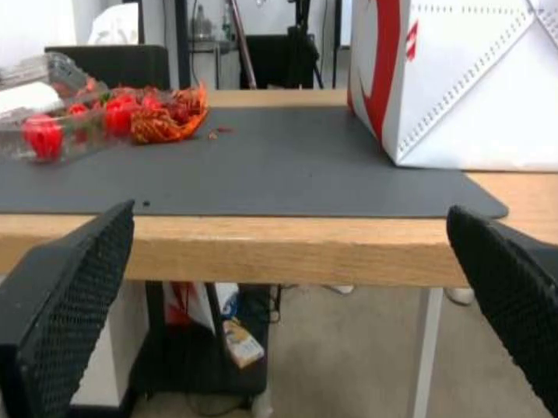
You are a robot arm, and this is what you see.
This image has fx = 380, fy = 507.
Tell me the distance between the surface at x=436, y=171 and the light-wood table at x=271, y=249. -> About 17.6 centimetres.
What's the range from the camera to the surface at x=227, y=371? -> About 124.6 centimetres.
what depth is the surface at x=448, y=109 at -> About 31.6 centimetres.
From where this photo was taken, how far away is the light-wood table at x=271, y=249? -> About 22.1 centimetres.
If you measured from the camera, would the surface at x=356, y=120 or the surface at x=108, y=269 be closer? -> The surface at x=108, y=269.
camera to the surface at x=225, y=380 distance pls -> About 121.8 centimetres.
